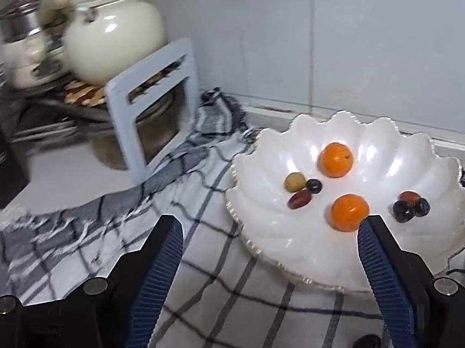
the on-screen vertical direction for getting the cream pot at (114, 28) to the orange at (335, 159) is down
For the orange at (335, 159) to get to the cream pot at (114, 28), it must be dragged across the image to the left.
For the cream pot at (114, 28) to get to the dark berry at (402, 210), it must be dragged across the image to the right.
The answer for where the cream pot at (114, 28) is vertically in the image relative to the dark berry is up.
